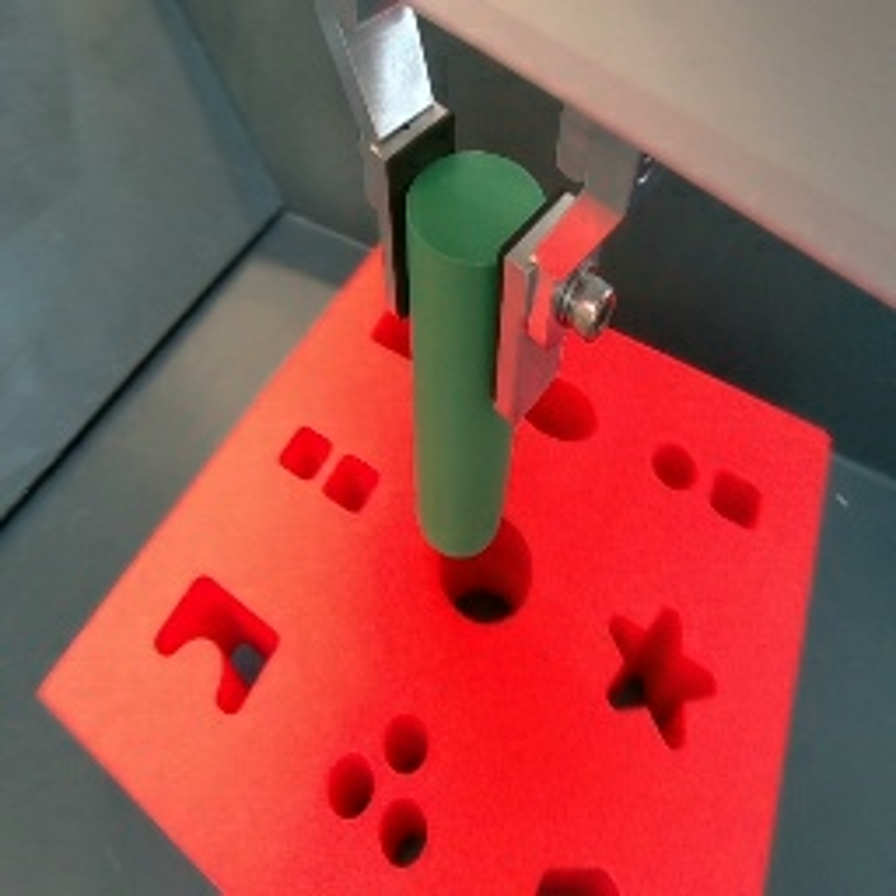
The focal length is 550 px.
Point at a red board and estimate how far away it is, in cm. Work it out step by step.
Pixel: (295, 687)
Endpoints: (146, 551), (799, 653)
Span in the image = sqrt((799 - 146)**2 + (653 - 551)**2) = 661 px
Physical span ~ 24.4 cm
Depth = focal length * physical span / span in the image = 550 * 24.4 / 661 = 20.3 cm
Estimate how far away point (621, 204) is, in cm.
9.8
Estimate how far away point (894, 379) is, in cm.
26.1
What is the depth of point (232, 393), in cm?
31.8
